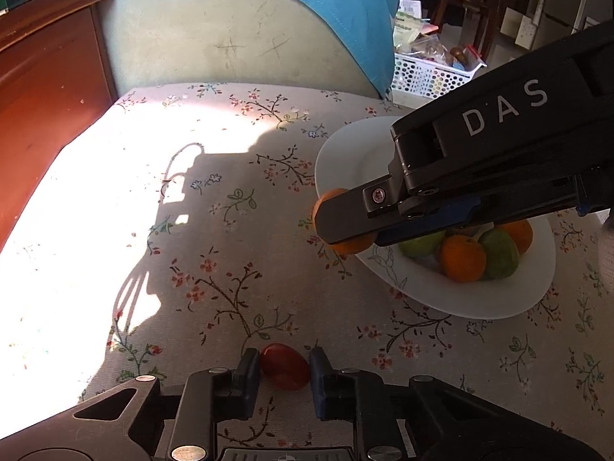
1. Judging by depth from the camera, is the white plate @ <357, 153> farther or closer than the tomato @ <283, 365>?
Farther.
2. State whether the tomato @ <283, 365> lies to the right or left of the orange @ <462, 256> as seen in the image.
Left.
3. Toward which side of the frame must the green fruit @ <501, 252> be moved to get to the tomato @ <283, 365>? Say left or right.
Left.
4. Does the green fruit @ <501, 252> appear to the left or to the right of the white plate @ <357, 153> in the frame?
Right.
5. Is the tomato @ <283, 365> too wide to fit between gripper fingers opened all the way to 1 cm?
Yes.
